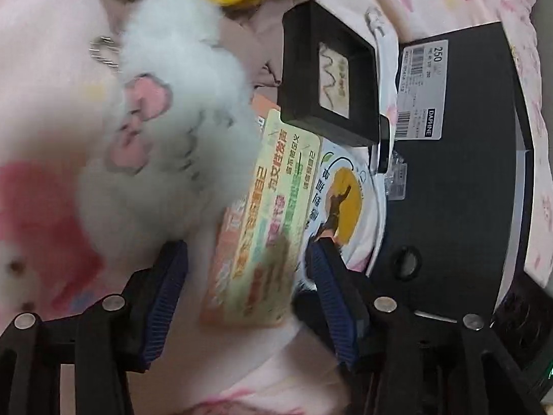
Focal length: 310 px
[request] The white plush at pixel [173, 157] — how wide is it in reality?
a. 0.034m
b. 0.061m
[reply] b. 0.061m
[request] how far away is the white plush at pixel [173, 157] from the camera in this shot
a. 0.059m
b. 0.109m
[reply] b. 0.109m
